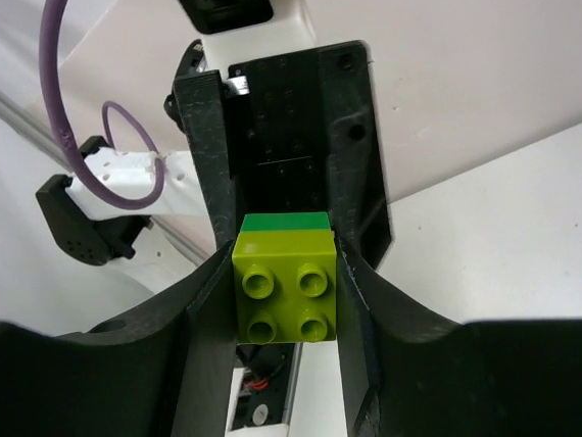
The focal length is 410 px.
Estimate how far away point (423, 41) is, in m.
0.568
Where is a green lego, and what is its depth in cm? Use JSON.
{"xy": [284, 252], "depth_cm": 12.1}
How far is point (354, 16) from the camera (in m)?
0.563
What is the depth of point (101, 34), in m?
0.628
